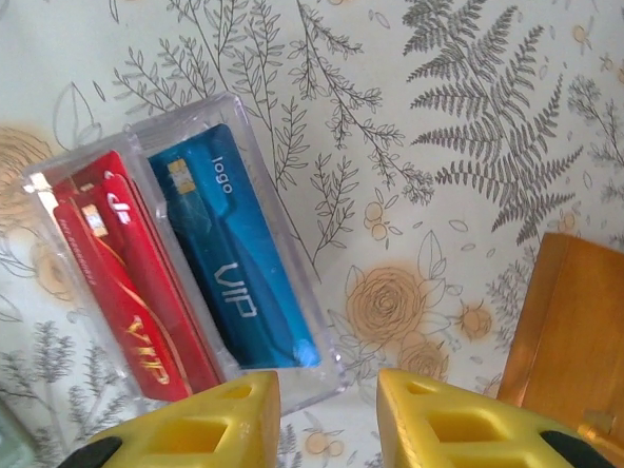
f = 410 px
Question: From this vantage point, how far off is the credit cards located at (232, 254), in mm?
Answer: 139

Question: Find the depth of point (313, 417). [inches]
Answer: 8.1

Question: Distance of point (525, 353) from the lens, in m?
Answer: 0.226

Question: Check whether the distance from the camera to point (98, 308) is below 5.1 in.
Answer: no

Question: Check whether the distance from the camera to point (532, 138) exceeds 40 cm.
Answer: no

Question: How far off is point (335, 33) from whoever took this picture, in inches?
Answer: 7.4

